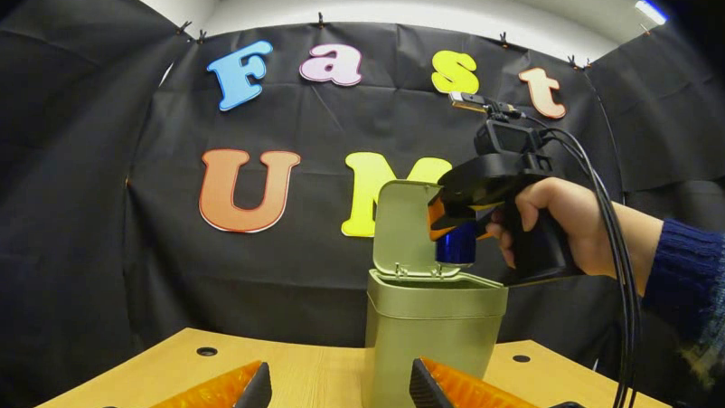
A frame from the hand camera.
- distance from camera to the spot at pixel (x=268, y=37) (inches)? Answer in JSON.
- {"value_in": 35.9}
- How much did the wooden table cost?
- I can't tell from the photo.
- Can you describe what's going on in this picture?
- A hand holds a black gripper device that is gripping a shiny blue cylindrical object over a green container with its lid up. The container stands on a light wooden table, with orange gripper fingers showing at the bottom edge. Behind it, colorful letters are fixed to a black backdrop.
- What's the range from the camera to the spot at pixel (x=303, y=98) (inches)? Answer in JSON.
- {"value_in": 34.9}
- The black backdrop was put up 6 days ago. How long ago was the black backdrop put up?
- 6 days ago
- which is nearer, the spot at pixel (x=504, y=388) or the open bin near (x=432, y=339)
Answer in JSON.
- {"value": "open bin near (x=432, y=339)"}
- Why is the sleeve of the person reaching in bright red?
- It isn't red; it's dark blue.
